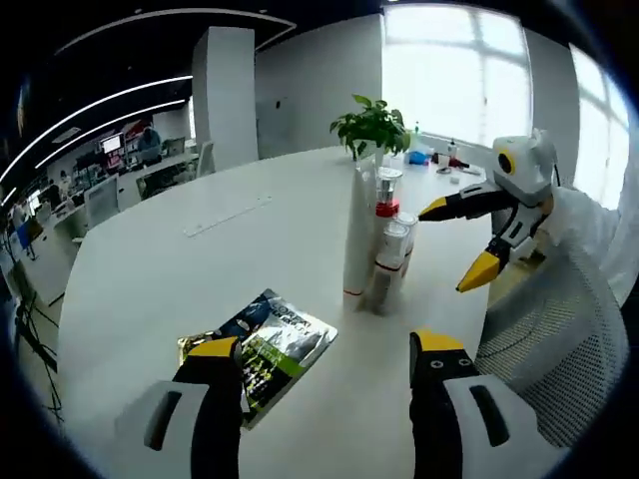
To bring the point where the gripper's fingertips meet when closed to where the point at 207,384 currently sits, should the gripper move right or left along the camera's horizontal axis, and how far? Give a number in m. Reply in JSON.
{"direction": "left", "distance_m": 0.043}

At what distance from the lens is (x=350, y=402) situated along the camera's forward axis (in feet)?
0.543

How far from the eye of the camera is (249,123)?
2603 mm

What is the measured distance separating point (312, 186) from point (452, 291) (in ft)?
1.806

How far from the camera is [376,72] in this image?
188.9 centimetres

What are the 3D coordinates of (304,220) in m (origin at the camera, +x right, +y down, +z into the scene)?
(-0.049, -0.046, 0.492)

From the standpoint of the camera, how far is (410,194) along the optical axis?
658mm

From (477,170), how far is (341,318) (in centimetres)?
158.5

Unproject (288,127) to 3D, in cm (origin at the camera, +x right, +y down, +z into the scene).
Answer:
(-59.7, -182.5, 305.9)

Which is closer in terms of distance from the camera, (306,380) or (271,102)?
(306,380)

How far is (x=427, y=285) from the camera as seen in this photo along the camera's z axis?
0.304 meters

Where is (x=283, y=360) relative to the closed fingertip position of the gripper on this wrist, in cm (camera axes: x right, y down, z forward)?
(-4.3, 8.2, 7.8)

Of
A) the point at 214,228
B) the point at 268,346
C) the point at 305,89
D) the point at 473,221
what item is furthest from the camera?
the point at 305,89

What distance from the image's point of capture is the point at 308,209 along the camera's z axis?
54.4 centimetres

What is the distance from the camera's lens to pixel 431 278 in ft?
1.039

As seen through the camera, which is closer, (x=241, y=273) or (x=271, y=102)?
(x=241, y=273)

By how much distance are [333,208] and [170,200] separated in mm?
650

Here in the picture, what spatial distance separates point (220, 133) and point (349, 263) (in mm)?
2958

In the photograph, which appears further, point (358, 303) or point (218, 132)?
point (218, 132)

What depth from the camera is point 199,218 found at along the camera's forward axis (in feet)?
1.683

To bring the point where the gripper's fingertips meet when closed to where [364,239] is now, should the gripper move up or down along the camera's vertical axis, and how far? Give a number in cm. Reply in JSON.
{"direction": "up", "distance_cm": 5.0}

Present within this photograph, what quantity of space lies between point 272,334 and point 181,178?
330.8cm

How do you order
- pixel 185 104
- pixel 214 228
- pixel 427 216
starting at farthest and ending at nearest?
pixel 185 104 → pixel 214 228 → pixel 427 216

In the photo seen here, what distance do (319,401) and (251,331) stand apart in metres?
0.117

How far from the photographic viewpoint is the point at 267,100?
120.48 inches

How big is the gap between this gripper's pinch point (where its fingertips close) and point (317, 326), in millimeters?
133

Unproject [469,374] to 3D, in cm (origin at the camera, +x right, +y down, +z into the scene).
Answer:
(5.7, 5.3, 5.6)
